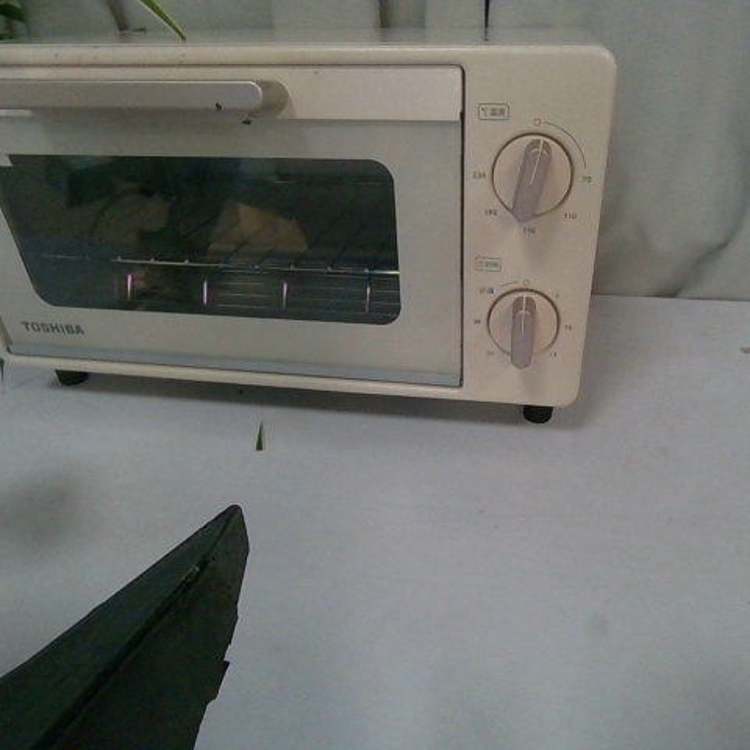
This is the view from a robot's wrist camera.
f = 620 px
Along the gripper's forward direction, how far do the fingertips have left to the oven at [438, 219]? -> 22.2 centimeters
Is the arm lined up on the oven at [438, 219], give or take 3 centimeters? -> yes
